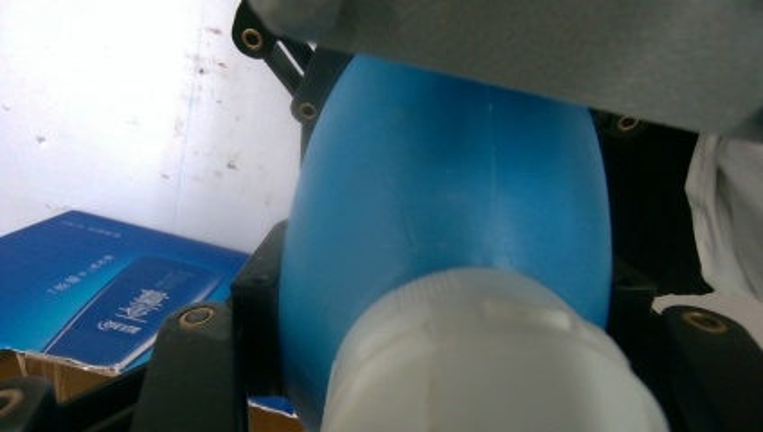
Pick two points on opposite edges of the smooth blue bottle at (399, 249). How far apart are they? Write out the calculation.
Real size: about 7.0 cm
Edges: (286, 238), (608, 272)
Size in the image = sqrt((608 - 286)^2 + (272 - 238)^2) = 324 px
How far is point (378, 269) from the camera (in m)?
0.074
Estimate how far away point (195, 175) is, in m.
0.331
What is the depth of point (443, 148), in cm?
7.5
